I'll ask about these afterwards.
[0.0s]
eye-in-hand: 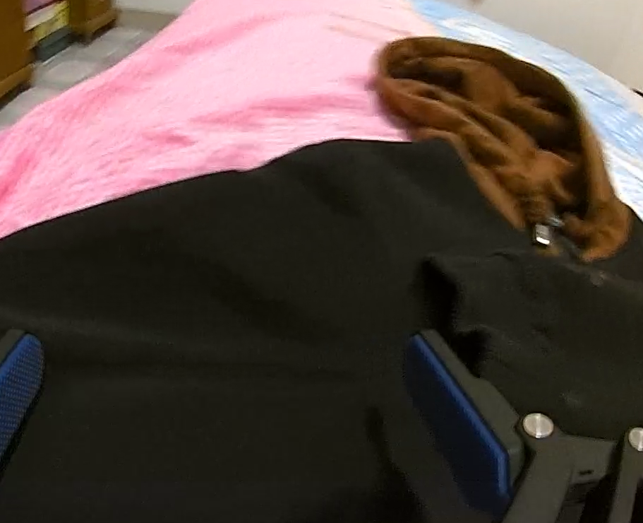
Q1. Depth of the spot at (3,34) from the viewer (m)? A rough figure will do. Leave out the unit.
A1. 0.95

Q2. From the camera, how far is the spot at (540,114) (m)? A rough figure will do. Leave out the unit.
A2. 0.35

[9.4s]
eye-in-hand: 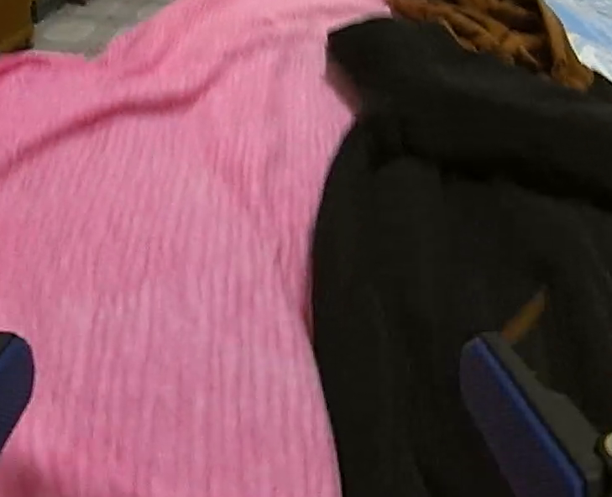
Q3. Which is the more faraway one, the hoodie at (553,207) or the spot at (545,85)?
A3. spot at (545,85)

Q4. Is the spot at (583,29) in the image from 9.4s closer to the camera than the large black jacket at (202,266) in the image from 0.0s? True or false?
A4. false

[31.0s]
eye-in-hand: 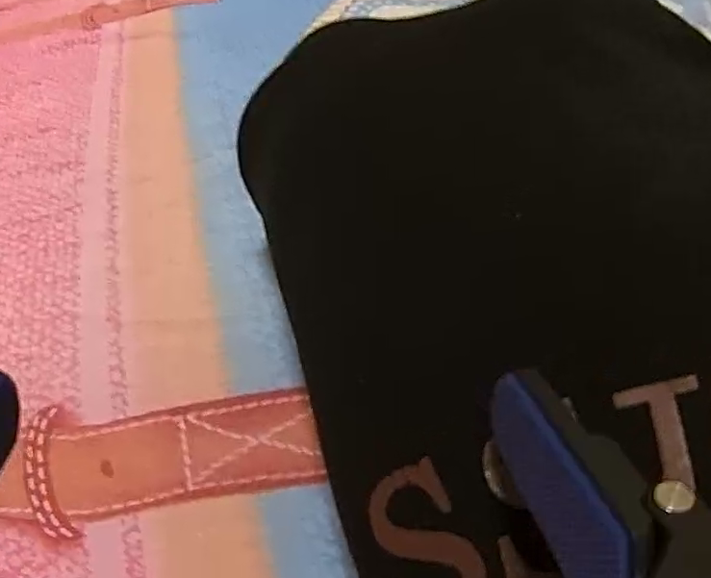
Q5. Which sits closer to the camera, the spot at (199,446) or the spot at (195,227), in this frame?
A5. spot at (199,446)

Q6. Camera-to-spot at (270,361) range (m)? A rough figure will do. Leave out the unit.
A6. 0.25

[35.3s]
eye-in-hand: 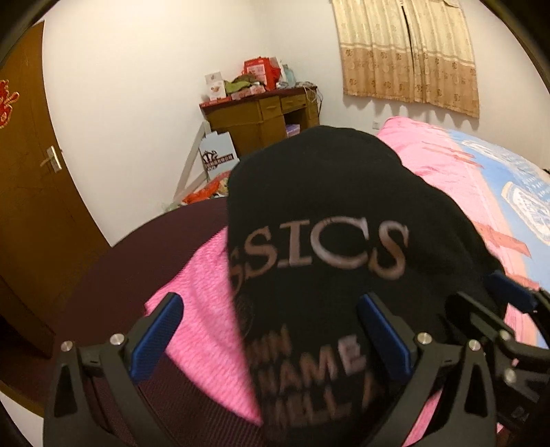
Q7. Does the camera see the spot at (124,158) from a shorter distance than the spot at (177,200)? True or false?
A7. true

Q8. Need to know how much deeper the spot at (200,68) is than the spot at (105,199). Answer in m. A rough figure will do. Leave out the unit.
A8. 0.22

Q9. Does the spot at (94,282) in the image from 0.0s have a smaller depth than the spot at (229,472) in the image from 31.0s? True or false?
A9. true

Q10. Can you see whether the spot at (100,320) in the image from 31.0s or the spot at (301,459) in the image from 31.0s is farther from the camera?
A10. spot at (100,320) in the image from 31.0s

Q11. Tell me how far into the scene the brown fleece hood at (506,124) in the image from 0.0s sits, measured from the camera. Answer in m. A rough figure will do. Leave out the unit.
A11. 0.33

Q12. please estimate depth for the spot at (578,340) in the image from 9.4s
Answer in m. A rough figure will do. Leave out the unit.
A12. 0.23

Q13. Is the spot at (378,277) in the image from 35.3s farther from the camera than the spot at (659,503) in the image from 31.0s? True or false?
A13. true

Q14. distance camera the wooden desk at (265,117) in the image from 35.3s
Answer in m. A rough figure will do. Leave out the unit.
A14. 1.33

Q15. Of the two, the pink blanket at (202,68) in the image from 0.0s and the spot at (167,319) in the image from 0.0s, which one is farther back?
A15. pink blanket at (202,68) in the image from 0.0s

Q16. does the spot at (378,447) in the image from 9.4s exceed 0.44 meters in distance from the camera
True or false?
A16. false

